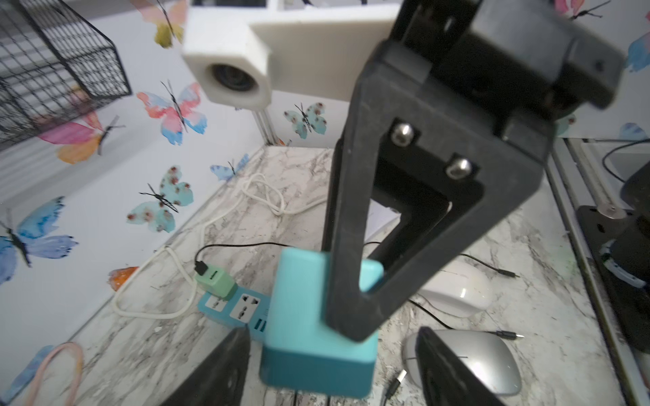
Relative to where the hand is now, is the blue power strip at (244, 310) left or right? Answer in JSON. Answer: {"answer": "left"}
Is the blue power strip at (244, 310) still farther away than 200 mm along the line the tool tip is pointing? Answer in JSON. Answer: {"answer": false}
